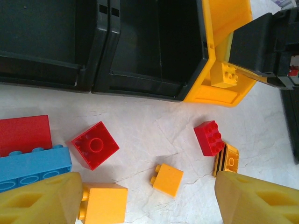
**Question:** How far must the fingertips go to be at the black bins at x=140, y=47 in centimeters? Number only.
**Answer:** 21.0

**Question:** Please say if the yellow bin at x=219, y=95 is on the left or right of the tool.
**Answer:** right

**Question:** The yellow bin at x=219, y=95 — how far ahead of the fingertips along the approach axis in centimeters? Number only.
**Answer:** 19.3

